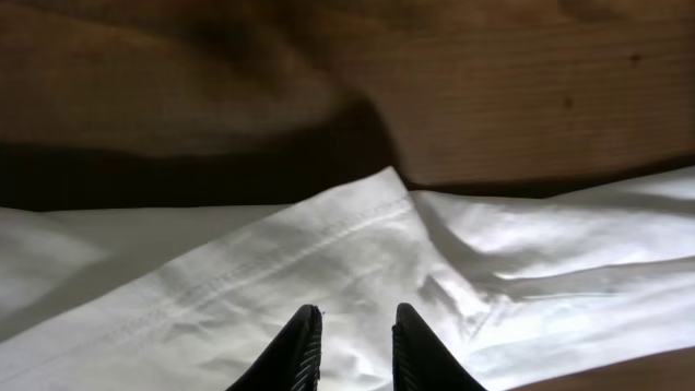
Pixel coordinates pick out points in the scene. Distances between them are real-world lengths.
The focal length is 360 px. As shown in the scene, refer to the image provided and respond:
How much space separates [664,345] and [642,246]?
113 millimetres

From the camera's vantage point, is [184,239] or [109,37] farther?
[184,239]

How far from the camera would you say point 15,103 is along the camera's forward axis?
0.13 metres

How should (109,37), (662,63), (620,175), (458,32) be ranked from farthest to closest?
(620,175)
(662,63)
(458,32)
(109,37)

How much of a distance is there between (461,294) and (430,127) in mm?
90

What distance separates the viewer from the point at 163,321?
0.17m

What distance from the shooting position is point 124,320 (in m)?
0.17

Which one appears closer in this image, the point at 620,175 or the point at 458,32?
the point at 458,32

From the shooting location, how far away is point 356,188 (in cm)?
16.2

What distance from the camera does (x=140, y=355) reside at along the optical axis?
0.584 ft

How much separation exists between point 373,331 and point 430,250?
0.06m

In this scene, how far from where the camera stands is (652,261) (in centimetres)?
21.0

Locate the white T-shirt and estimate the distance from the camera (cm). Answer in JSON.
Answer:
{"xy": [271, 272], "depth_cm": 17.1}

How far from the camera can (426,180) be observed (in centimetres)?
17.8

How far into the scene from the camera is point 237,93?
14.6 centimetres

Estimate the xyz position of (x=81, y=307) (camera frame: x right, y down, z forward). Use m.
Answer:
(-0.124, 0.052, 0.164)

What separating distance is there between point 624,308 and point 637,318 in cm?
2.0

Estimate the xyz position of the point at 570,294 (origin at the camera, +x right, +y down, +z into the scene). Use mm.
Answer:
(131, 58, 205)
